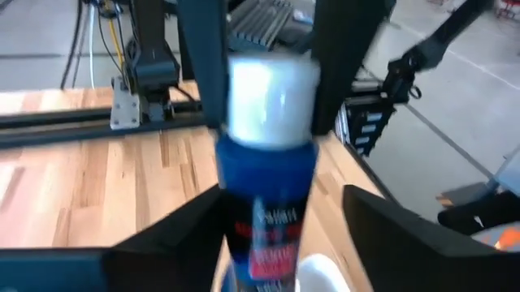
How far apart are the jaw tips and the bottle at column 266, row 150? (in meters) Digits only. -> 0.04
